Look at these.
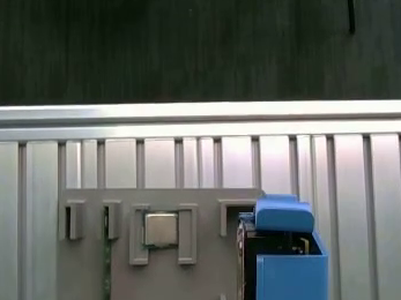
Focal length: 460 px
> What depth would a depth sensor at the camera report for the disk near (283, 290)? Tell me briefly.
I'd say 121 mm.
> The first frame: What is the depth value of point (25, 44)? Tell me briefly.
It's roughly 1352 mm from the lens.
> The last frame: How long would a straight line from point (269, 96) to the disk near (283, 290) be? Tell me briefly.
I get 1212 mm.
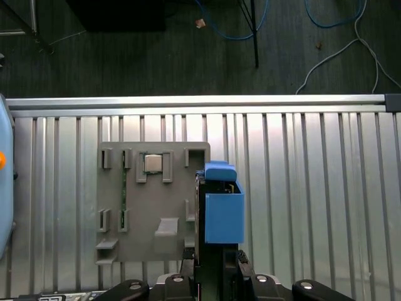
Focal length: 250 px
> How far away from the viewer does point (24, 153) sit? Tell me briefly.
I'd estimate 449 mm.
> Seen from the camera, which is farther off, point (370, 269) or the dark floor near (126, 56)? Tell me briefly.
The dark floor near (126, 56) is further away.
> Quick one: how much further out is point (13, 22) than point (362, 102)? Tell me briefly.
Point (13, 22) sits 720 mm further back.
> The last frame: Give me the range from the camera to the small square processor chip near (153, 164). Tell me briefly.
The camera is 449 mm from the small square processor chip near (153, 164).
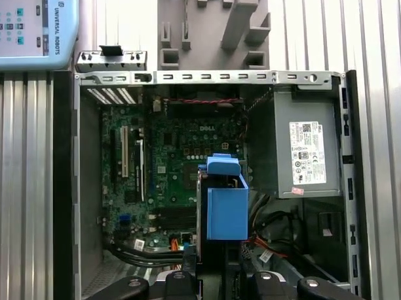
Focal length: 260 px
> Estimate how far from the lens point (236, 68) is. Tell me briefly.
Roughly 483 mm from the viewpoint.
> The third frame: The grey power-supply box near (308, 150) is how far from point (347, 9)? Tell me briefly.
Looks like 372 mm.
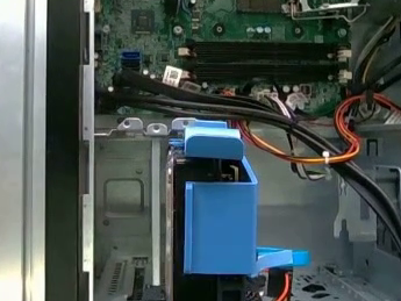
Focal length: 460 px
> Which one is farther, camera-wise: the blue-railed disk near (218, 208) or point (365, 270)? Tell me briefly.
Farther: point (365, 270)
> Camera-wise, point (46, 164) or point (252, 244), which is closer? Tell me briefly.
The nearer one is point (252, 244).
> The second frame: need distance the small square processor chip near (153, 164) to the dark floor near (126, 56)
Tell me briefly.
Looks like 1041 mm.
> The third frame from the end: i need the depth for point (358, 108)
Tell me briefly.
That's 504 mm.
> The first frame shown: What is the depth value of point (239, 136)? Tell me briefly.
About 478 mm.
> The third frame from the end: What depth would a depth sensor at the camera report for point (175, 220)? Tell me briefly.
Its depth is about 446 mm.
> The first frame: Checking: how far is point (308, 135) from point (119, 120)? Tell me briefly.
approx 197 mm
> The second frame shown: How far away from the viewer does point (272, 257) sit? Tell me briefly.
The camera is 469 mm from point (272, 257).
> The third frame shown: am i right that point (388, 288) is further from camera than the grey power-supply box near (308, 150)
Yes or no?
yes
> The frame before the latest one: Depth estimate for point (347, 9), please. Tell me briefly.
Roughly 508 mm from the viewpoint.
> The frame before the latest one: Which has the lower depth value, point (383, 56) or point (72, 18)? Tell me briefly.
point (72, 18)
